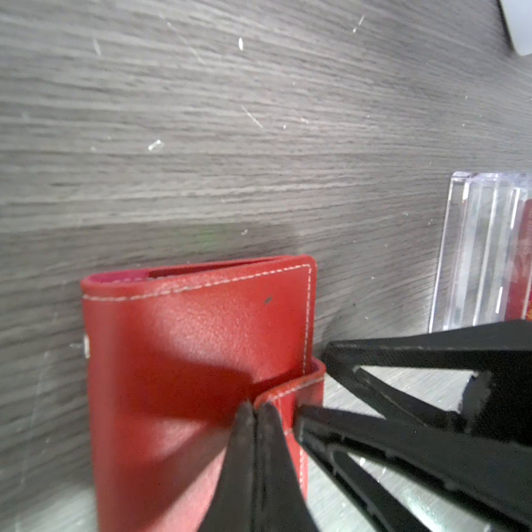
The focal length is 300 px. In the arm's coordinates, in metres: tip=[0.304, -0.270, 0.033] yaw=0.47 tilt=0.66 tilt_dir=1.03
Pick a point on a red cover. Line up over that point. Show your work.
Red cover: at (200, 333)
Spot straight below the gripper: (223, 403)
Offset right in the picture: about -0.018 m
Offset up in the picture: about 0.035 m
Picture right, in the arm's axes = (cos(yaw), sin(yaw)) = (cos(0.47), sin(0.47)) = (0.892, 0.453)
Picture up, in the arm's axes = (-sin(yaw), cos(yaw)) = (-0.453, 0.892)
Move = offset right * picture right + offset up * picture up = -0.018 * (0.892, 0.453) + 0.035 * (-0.453, 0.892) = (-0.032, 0.023) m
Target = tip + move = (0.304, -0.270) + (-0.032, 0.023) = (0.272, -0.247) m
Length of the move = sqrt((-0.032)^2 + 0.023^2) = 0.039 m
Lined up before the move (within 0.02 m)? 0.039 >= 0.02, so no
